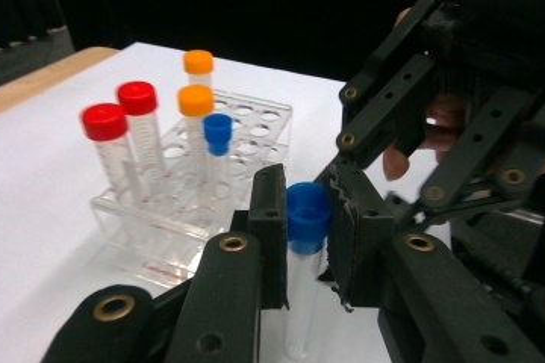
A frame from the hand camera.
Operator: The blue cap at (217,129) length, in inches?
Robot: 0.9 in, roughly.
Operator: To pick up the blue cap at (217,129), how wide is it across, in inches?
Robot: Something like 0.5 in.
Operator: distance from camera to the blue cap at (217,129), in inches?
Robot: The camera is 6.9 in from the blue cap at (217,129).
